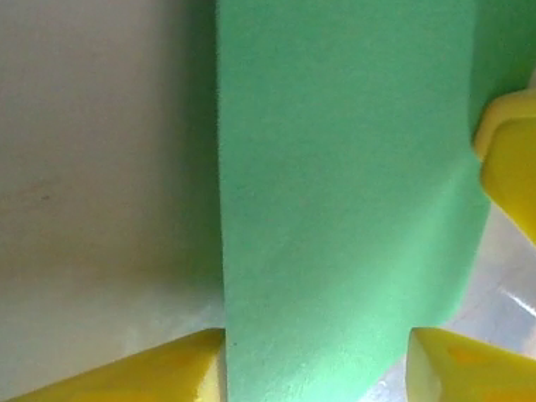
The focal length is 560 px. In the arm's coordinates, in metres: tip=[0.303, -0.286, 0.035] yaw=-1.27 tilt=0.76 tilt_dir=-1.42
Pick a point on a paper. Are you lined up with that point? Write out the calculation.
Paper: at (346, 95)
Where the gripper would land if lowered straight down: (266, 309)
Offset right in the image ≈ 0.020 m
Offset up in the image ≈ 0.038 m
Image right, in the arm's axes = (cos(yaw), sin(yaw)) = (cos(-1.27), sin(-1.27)) = (0.296, -0.955)
Image up, in the arm's axes = (-sin(yaw), cos(yaw)) = (0.955, 0.296)
Move = offset right × image right + offset up × image up = 0.020 × (0.296, -0.955) + 0.038 × (0.955, 0.296) = (0.042, -0.008) m
Goal = tip + move = (0.303, -0.286) + (0.042, -0.008) = (0.345, -0.294) m
Length of the move = √(0.042² + (-0.008)²) = 0.043 m
Lined up (within 0.02 m)? 0.043 ≥ 0.02, so no
